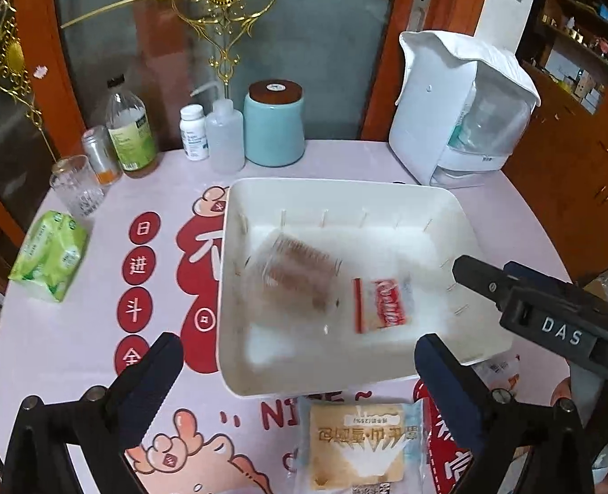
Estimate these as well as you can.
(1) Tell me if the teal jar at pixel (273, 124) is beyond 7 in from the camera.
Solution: Yes
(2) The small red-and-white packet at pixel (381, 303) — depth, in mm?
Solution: 343 mm
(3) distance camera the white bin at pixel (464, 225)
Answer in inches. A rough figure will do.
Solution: 13 in
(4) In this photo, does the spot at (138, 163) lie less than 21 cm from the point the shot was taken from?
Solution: No
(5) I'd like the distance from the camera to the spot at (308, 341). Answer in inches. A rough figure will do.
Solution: 12 in
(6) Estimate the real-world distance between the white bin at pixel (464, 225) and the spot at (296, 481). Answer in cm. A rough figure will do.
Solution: 37 cm
